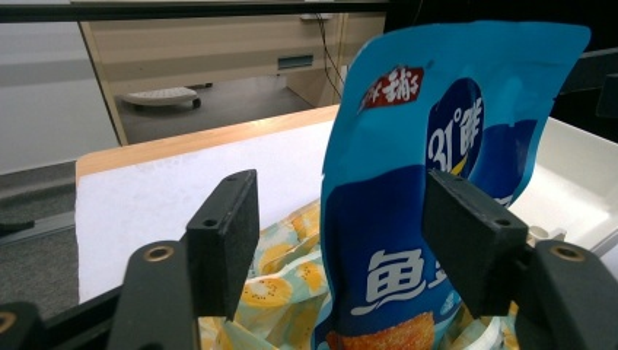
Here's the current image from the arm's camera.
**Does this frame include the pouch?**
yep

**the depth at the spot at (413,325)?**
I'd say 0.186 m.

**Camera distance of the spot at (3,223)?**
I'd say 1.079 m.

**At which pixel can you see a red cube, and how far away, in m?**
I can't tell, because I don't see any red cube.

